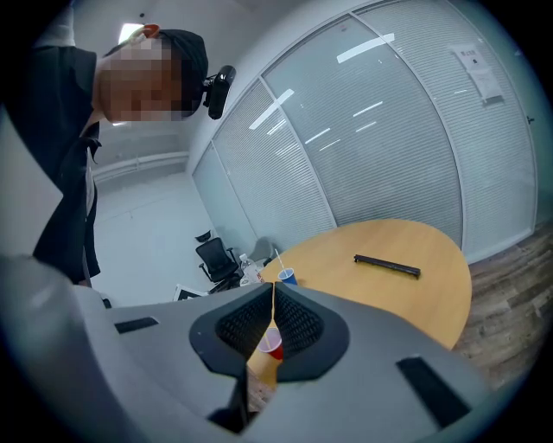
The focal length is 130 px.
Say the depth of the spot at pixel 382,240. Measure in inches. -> Around 21.3 in.
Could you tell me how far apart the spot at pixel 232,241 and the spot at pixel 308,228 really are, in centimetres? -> Around 152.7 cm.
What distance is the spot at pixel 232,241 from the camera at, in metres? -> Around 2.311 m.
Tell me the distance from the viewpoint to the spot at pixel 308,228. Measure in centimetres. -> Around 131.4 cm.
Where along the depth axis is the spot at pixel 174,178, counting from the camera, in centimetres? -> Around 222.7 cm.
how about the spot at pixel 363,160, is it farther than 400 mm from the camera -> Yes.
